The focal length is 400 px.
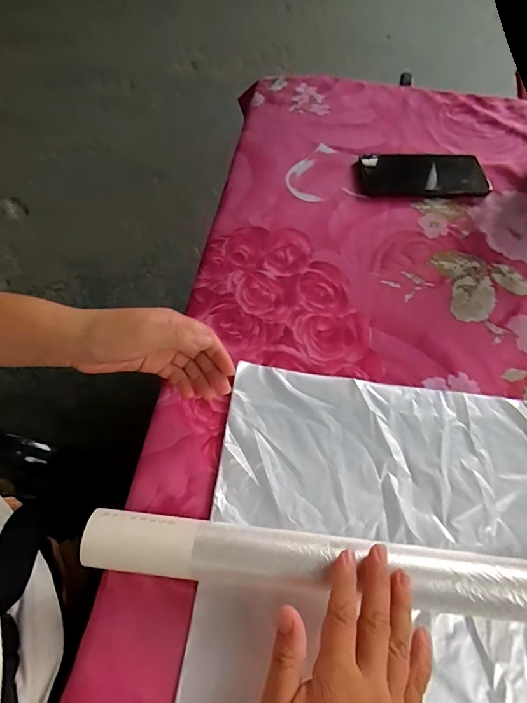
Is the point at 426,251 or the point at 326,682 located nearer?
the point at 326,682

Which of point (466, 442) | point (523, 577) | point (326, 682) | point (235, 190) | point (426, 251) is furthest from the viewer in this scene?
point (235, 190)

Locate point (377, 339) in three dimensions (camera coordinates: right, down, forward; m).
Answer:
(0.116, -0.013, 0.404)

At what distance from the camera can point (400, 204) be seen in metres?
0.50

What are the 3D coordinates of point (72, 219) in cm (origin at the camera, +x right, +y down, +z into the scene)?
(-68.0, -47.1, 141.1)

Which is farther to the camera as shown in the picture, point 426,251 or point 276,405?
point 426,251

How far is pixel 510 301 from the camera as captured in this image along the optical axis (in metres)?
0.43

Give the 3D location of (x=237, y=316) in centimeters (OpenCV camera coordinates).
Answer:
(-2.8, -3.7, 41.9)

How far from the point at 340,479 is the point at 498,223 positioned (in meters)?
0.37

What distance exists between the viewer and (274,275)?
1.459ft

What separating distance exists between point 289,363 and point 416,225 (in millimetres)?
244

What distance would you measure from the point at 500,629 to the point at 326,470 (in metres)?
0.16

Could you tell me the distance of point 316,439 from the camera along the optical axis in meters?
0.35

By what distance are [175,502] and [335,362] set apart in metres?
0.20

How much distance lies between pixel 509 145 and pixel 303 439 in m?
0.52

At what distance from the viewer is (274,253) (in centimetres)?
46.0

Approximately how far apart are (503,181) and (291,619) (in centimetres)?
56.0

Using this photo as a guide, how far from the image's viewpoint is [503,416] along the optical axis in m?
0.36

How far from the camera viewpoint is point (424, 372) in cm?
38.9

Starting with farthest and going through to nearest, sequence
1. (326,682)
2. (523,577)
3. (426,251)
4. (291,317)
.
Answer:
(426,251)
(291,317)
(523,577)
(326,682)

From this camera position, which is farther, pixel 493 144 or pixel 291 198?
pixel 493 144

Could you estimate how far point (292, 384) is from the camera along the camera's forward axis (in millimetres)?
377

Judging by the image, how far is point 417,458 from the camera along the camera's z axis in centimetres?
34.4
